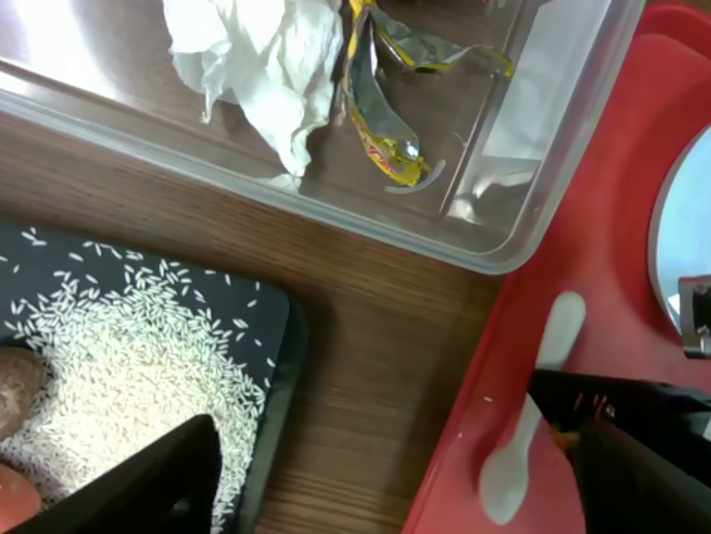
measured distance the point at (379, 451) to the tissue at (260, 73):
22.9 cm
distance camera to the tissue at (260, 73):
23.3 cm
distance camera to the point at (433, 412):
30.5 cm
